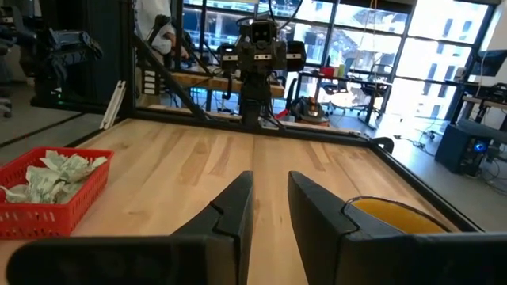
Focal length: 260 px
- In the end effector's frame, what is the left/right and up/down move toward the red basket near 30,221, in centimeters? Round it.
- Move the gripper 25cm to the left and 12cm down.
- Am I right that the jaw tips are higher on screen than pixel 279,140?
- No.
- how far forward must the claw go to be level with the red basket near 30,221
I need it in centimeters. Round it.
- 13cm or so.
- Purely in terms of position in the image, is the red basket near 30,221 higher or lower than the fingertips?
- In the image, the red basket near 30,221 appears lower than the fingertips.
